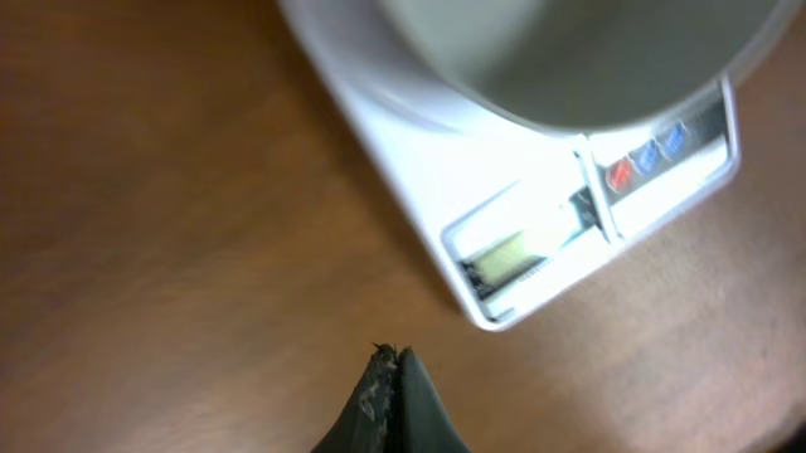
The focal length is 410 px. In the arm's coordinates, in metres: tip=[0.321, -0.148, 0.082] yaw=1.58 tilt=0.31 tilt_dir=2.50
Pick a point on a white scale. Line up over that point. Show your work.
White scale: pixel (527, 203)
Going straight down, the gripper lands at: (362, 258)
Offset right in the image: about 0.068 m
Offset up in the image: about 0.026 m
Image right, in the arm's axes = (cos(yaw), sin(yaw)) = (cos(1.58), sin(1.58)) = (-0.009, 1.000)
Image up, in the arm's axes = (-sin(yaw), cos(yaw)) = (-1.000, -0.009)
Move = offset right * image right + offset up * image up = 0.068 * (-0.009, 1.000) + 0.026 * (-1.000, -0.009) = (-0.027, 0.068) m
Goal = tip + move = (0.321, -0.148) + (-0.027, 0.068) = (0.294, -0.080) m
Distance to move = sqrt((-0.027)^2 + 0.068^2) = 0.073 m
Lined up to begin with (within 0.02 m)? 0.073 >= 0.02, so no
